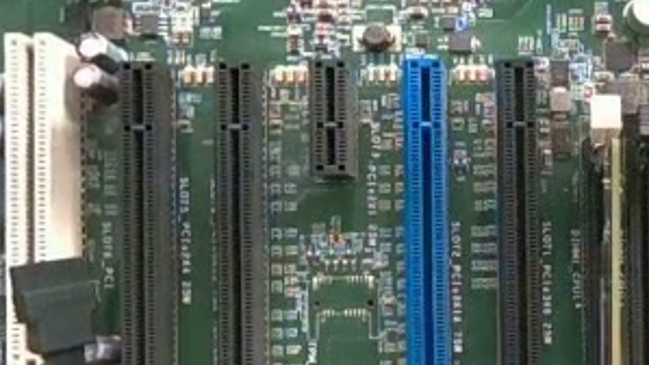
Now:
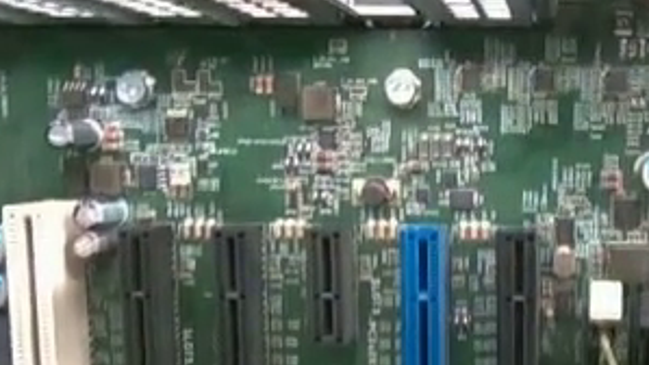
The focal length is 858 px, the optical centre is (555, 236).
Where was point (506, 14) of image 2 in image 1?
out of view
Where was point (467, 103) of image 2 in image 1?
out of view
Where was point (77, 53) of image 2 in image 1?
out of view
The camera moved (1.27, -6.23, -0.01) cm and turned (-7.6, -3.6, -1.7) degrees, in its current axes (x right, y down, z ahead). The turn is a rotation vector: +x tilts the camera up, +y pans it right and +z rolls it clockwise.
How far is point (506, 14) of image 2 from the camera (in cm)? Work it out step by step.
Same point in image 1: out of view, so can't triangulate
Estimated depth ≈ 16.7 cm
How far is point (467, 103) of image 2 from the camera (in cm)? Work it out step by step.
Same point in image 1: out of view, so can't triangulate
Estimated depth ≈ 18.8 cm
